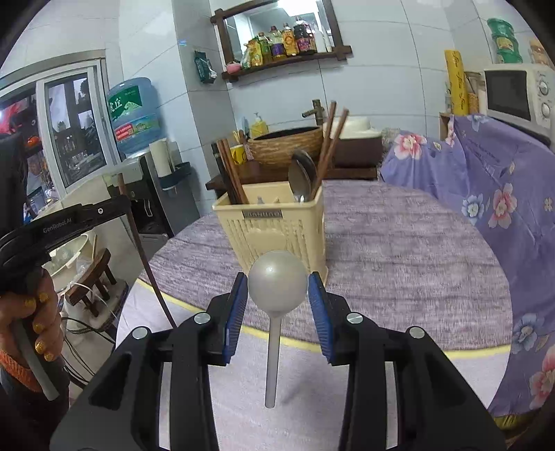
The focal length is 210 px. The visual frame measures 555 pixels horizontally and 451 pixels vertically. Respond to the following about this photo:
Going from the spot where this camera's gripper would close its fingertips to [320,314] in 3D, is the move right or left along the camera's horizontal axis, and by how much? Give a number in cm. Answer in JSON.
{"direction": "right", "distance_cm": 1.8}

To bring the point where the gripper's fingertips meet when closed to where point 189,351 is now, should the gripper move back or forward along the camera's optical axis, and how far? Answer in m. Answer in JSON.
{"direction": "back", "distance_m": 0.071}

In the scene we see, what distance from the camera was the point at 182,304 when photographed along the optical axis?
0.336 m

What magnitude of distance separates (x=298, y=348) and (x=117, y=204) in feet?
0.857

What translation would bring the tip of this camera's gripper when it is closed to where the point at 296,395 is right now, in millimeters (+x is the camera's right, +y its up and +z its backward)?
(19, -154, -51)

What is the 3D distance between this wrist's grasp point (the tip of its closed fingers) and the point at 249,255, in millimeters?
186

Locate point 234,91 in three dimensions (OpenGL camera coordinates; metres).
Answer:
(-0.274, 0.839, -1.142)

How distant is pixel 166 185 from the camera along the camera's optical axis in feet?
2.893

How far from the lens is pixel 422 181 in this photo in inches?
25.25

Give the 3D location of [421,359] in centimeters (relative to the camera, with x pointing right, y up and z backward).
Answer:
(4.9, -4.6, -4.9)

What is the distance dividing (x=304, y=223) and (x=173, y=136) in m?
1.049

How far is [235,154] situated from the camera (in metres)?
1.176

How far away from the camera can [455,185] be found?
24.52 inches

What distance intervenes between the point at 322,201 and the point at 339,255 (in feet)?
0.476

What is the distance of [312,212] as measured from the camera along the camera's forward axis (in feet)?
0.768

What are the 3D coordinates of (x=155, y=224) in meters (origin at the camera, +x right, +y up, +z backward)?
(-0.646, -0.003, -0.992)

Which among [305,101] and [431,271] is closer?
[431,271]

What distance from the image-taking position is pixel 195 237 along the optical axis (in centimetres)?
53.5

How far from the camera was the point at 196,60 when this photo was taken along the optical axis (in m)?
0.818

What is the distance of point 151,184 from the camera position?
2.810ft

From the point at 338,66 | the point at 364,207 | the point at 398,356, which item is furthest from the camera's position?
the point at 338,66

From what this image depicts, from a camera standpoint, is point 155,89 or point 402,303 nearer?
point 402,303

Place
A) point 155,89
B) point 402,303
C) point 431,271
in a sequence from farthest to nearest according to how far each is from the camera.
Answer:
point 155,89, point 431,271, point 402,303

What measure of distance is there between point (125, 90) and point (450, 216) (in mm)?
1301

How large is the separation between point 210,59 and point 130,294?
1.264m

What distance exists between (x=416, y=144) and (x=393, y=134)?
200mm

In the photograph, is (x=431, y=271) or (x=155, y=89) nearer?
(x=431, y=271)
